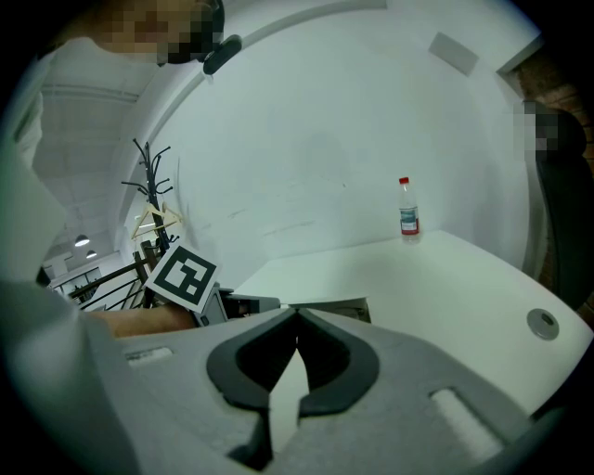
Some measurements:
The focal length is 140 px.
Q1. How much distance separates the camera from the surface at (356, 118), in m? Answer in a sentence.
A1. The distance between the lens and the surface at (356, 118) is 0.450 meters.

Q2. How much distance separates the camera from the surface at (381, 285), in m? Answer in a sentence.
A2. The distance between the lens and the surface at (381, 285) is 0.297 meters.

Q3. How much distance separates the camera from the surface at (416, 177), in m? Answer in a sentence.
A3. The distance between the lens and the surface at (416, 177) is 0.435 meters.

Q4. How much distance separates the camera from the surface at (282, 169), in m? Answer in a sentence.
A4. The distance between the lens and the surface at (282, 169) is 0.605 meters.

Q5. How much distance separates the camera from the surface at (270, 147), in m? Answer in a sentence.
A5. The distance between the lens and the surface at (270, 147) is 0.595 meters.

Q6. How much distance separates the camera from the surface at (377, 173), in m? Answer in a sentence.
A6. The distance between the lens and the surface at (377, 173) is 0.487 meters.

